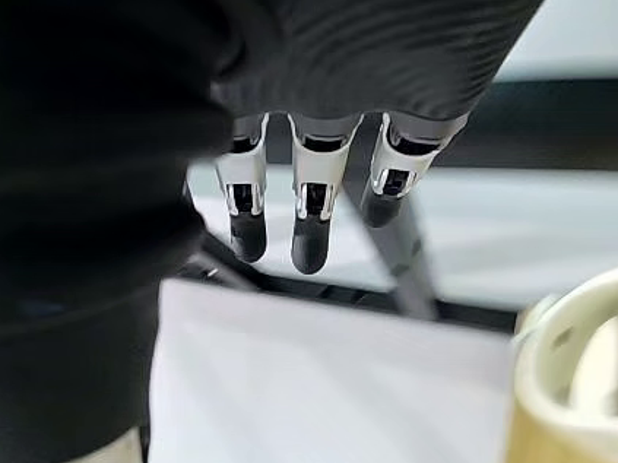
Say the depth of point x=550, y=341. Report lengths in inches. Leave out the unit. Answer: 9.7
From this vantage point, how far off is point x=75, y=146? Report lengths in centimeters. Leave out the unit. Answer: 4.2
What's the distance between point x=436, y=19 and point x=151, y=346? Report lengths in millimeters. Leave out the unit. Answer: 59
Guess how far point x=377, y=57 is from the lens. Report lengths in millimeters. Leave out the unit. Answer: 67
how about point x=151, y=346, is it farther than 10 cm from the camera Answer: no
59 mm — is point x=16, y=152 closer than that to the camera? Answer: yes
